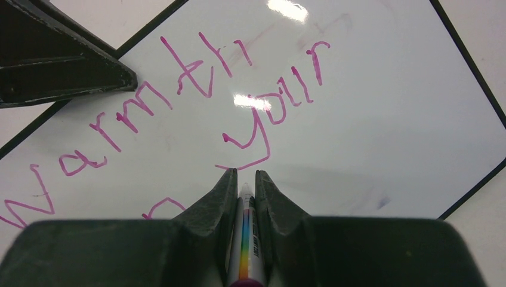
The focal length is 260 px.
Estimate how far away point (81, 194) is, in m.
0.199
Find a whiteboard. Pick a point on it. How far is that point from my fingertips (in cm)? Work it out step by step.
Where the fingertips would meet: at (245, 174), depth: about 14.9 cm
Whiteboard: at (345, 106), depth: about 21.7 cm
Forward = object depth - fingertip depth = 21.7 - 14.9 = 6.8 cm
Right of the fingertips: about 8.2 cm
Down from the fingertips: about -4.9 cm
Total distance = sqrt(forward^2 + right^2 + down^2) = sqrt(6.8^2 + 8.2^2 + (-4.9)^2) = 11.7 cm
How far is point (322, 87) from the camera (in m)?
0.212
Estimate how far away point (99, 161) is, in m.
0.198
